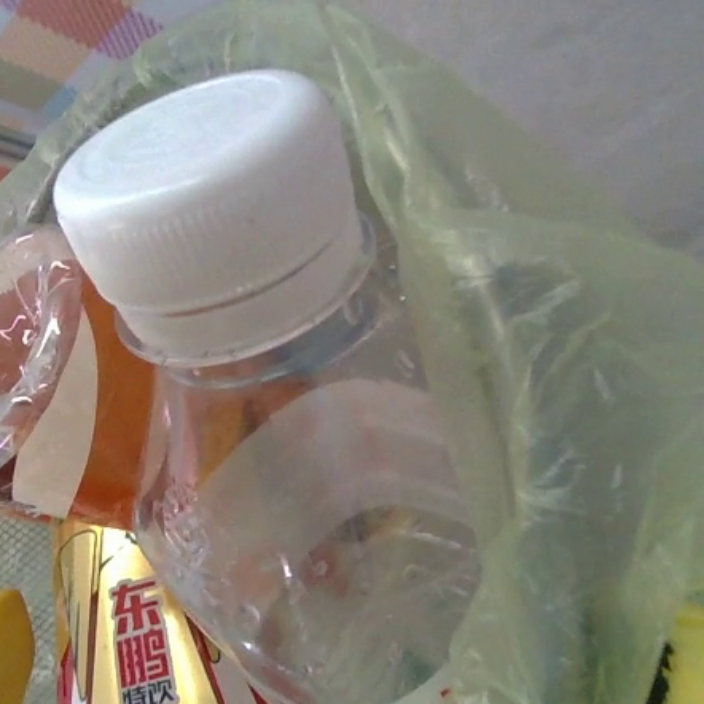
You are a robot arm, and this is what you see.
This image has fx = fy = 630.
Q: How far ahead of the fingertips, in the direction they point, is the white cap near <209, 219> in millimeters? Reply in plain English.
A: About 15 mm.
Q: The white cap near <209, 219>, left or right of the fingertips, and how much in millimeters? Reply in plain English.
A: Should be 12 mm left.
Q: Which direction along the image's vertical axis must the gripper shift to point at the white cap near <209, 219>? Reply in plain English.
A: Shift up, then it points at the white cap near <209, 219>.
